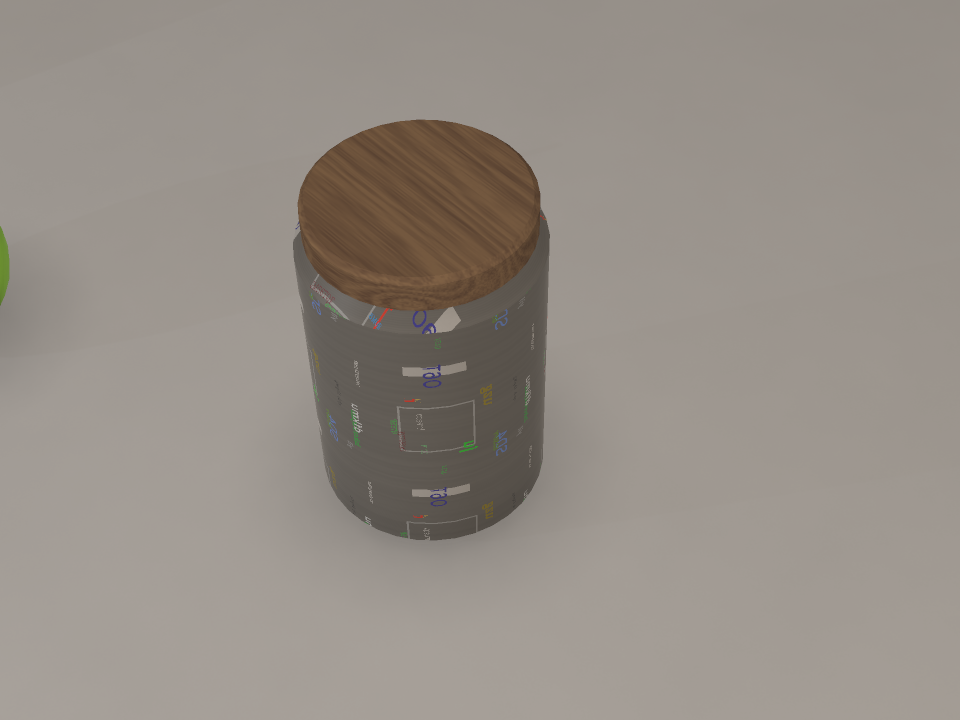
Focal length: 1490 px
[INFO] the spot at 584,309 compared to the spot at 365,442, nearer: the spot at 365,442
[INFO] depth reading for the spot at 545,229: 50 cm
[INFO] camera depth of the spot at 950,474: 58 cm
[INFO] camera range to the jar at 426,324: 47 cm
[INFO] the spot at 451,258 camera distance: 46 cm
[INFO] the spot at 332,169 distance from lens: 49 cm
